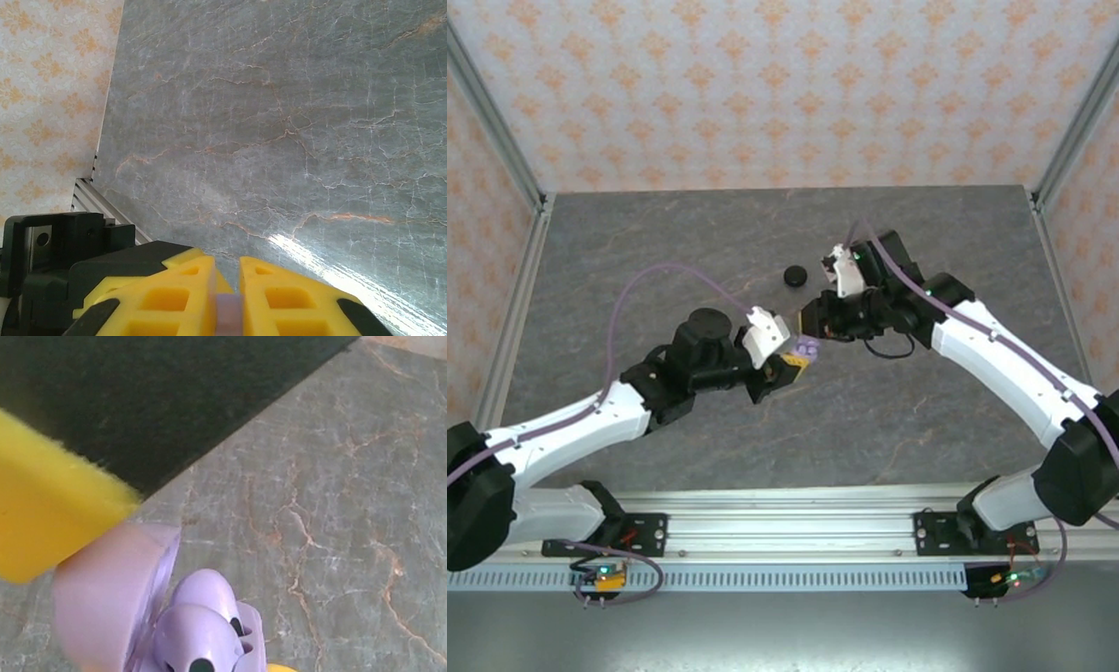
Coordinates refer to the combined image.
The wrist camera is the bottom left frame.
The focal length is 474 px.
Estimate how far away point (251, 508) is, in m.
0.376
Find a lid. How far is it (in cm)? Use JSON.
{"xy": [102, 615], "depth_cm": 6.5}
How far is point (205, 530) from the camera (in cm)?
35.8
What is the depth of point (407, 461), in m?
0.424
